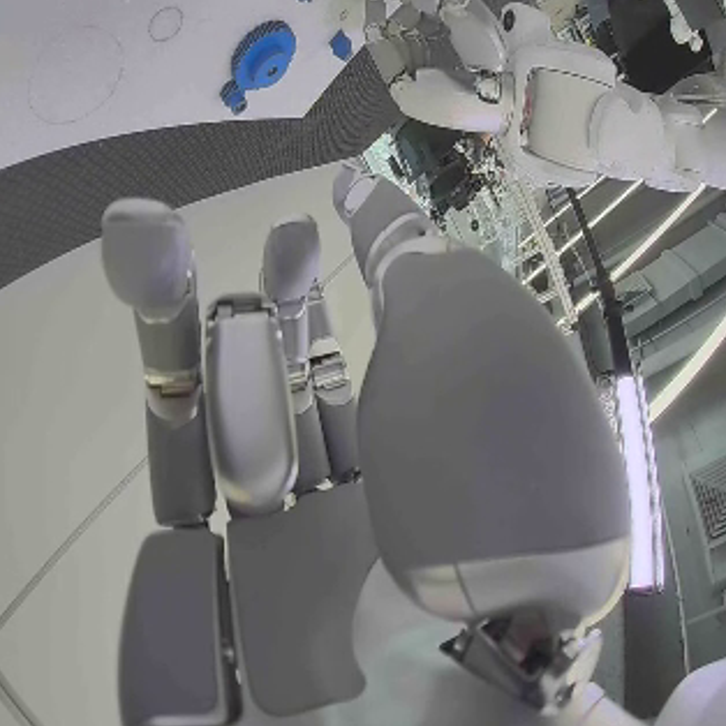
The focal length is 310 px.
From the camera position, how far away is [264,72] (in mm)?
212

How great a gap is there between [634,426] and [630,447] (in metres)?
0.036

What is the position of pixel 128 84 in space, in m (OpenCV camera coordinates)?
(-0.169, -0.145, 0.146)

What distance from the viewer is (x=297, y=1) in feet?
0.589

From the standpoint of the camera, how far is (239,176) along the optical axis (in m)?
0.424

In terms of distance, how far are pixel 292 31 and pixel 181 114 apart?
11.6cm

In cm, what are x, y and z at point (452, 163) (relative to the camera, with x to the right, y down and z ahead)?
(58.2, -104.2, 181.3)

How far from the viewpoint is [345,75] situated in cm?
34.7

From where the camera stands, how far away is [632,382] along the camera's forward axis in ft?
1.701

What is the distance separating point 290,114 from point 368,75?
0.140m

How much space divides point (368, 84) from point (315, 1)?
25.9 cm

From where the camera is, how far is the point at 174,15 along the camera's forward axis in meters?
0.125

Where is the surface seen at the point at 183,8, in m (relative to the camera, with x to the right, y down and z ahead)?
(-0.120, -0.171, 0.125)

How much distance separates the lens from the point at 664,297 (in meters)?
2.570

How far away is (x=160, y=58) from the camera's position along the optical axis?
0.486 feet

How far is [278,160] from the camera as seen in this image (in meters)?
0.471
